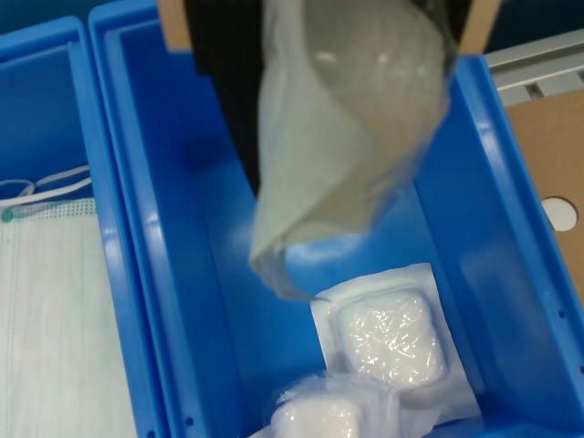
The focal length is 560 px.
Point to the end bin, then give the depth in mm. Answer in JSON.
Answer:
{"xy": [511, 275], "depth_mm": 226}

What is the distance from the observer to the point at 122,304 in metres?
0.207

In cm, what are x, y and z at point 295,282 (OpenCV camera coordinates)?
(0.0, 3.7, 32.2)

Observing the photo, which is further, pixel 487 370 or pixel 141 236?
pixel 487 370

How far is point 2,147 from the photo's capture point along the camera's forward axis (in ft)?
1.000

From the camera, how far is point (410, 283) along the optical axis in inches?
12.18

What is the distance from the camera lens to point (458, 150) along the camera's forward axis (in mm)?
251

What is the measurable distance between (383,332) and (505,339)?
61 millimetres

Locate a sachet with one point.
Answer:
[342, 165]

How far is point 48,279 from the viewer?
32.3 cm

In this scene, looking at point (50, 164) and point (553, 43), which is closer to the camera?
point (50, 164)

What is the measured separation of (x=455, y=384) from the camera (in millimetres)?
296

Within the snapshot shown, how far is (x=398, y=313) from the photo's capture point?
0.292 meters

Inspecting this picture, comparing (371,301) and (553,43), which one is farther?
(553,43)

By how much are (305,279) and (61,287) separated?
0.452ft

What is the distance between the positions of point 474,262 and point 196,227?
141 mm

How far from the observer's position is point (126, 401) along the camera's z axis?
29.9 centimetres

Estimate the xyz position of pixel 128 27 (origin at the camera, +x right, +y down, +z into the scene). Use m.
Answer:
(-0.071, -0.081, 0.243)

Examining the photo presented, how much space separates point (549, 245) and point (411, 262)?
119 millimetres
